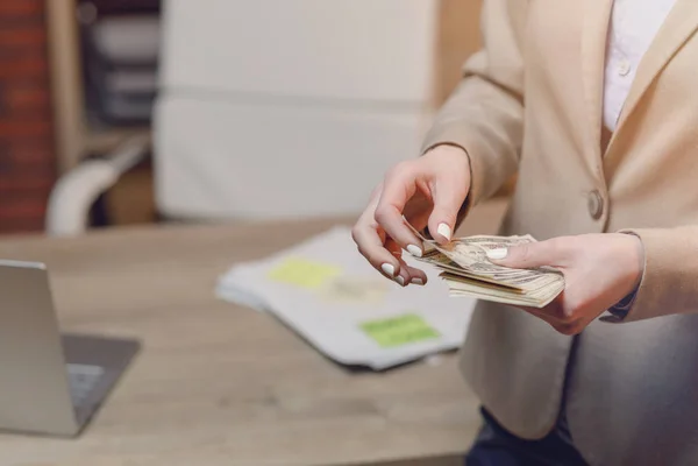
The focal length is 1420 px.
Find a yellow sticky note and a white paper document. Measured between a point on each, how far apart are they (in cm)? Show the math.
Yellow sticky note: at (399, 330), depth ≈ 172.2 cm
White paper document: at (349, 304), depth ≈ 178.6 cm
Difference across the image ≈ 6.7 cm
Depth difference = 178.6 - 172.2 = 6.4 cm
Total distance = sqrt(difference across the image^2 + depth difference^2) = sqrt(6.7^2 + 6.4^2) = 9.3 cm
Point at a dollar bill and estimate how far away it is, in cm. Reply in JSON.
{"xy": [489, 274], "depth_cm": 119.8}
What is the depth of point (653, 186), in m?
1.268
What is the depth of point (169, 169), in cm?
238.6
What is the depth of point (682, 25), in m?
1.232
